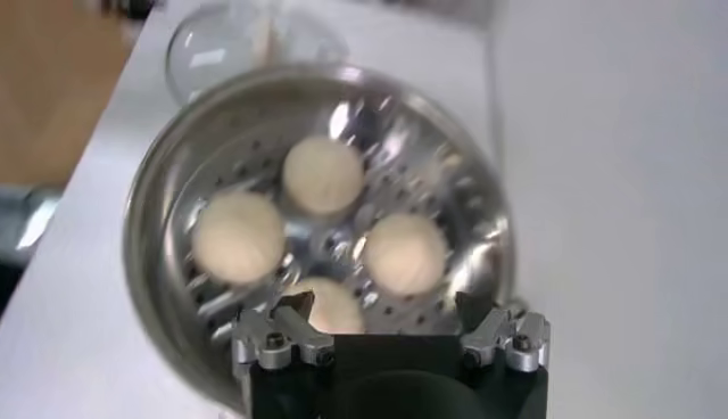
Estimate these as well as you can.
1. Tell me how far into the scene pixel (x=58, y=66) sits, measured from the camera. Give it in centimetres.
134.8 centimetres
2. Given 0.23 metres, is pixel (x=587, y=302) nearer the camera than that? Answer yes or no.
No
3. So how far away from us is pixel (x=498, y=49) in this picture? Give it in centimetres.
73.2 centimetres
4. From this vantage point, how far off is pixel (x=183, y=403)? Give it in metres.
0.400 metres
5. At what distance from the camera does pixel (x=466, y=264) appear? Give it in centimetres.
34.0 centimetres
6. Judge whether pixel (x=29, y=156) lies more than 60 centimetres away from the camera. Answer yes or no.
Yes
